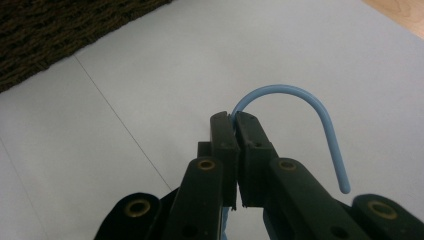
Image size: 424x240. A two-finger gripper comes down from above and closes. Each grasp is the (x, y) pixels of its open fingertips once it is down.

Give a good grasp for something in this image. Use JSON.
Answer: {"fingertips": [[297, 130], [318, 91]]}

